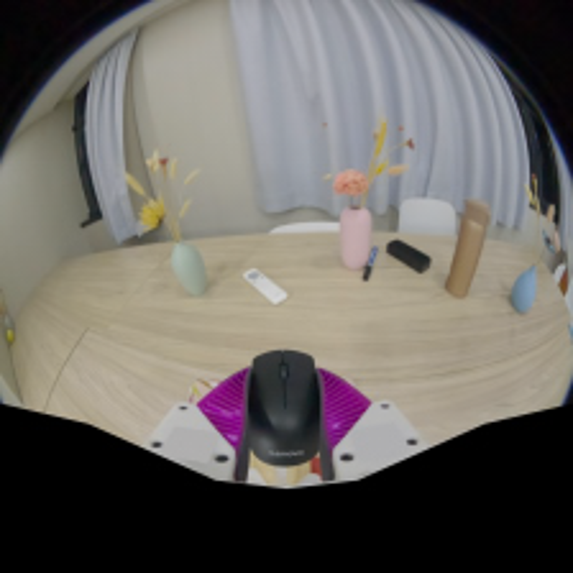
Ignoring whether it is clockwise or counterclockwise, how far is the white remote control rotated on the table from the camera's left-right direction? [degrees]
Approximately 56°.

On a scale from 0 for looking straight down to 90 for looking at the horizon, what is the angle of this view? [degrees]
Approximately 52°.

